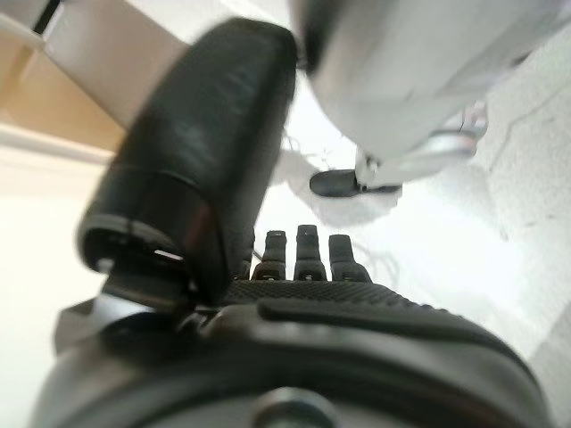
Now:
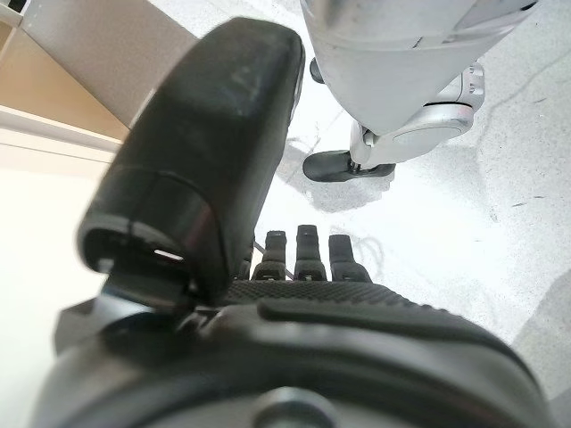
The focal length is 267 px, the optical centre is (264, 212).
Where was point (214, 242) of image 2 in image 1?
on the gripper
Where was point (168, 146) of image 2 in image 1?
on the gripper
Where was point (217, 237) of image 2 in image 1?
on the gripper
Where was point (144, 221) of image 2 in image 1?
on the gripper
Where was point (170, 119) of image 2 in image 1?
on the gripper
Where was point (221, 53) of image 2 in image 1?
on the gripper
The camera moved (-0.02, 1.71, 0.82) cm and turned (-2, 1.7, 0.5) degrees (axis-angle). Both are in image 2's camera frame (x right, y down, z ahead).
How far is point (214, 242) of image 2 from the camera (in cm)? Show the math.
Same point in image 1: it moves with the camera, so can't triangulate
Depth by eye: about 5.6 cm
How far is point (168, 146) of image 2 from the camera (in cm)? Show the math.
Same point in image 1: it moves with the camera, so can't triangulate
Depth by eye: about 5.5 cm
